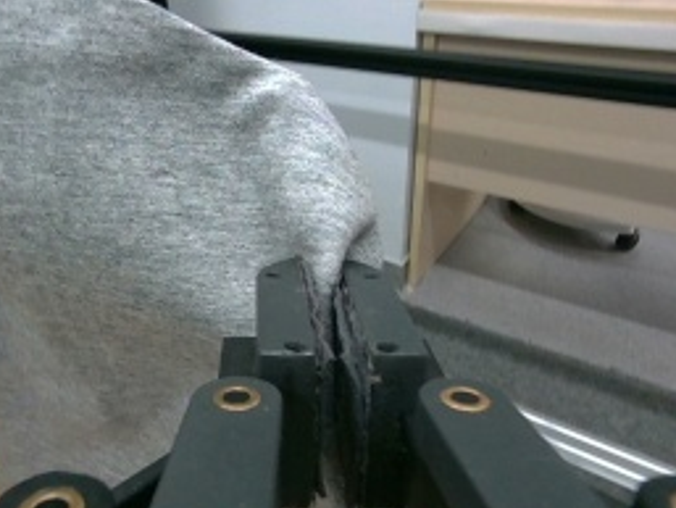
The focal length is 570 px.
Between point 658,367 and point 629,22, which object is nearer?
point 629,22

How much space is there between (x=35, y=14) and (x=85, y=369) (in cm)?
9.4

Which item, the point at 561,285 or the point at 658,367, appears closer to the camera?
the point at 658,367

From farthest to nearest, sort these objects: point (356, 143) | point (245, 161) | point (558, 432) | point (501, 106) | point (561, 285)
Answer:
point (561, 285) → point (356, 143) → point (501, 106) → point (558, 432) → point (245, 161)

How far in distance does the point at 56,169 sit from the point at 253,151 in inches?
1.86

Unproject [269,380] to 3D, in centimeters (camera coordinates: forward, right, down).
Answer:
(7.8, -1.0, 1.8)

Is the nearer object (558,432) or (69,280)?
(69,280)

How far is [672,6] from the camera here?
104.3 cm

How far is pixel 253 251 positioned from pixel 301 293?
0.031m

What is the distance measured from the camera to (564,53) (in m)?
1.126

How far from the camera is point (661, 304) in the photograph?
1533 mm

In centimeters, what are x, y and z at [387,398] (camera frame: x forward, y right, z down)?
(7.9, 0.7, 2.0)

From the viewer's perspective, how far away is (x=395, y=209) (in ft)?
4.898

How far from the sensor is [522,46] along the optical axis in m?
1.160

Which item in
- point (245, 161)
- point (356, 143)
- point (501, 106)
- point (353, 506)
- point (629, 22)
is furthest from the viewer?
point (356, 143)

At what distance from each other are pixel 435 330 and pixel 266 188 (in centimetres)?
137.5

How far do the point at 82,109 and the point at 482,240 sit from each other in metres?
1.737

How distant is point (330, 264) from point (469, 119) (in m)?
1.273

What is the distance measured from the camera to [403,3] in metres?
1.214

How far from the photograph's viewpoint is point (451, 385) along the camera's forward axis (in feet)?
0.245

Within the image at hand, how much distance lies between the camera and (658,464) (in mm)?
1132

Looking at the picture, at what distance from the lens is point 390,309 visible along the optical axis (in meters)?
0.092

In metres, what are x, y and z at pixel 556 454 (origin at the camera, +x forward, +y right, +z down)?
(0.062, 0.022, 0.021)
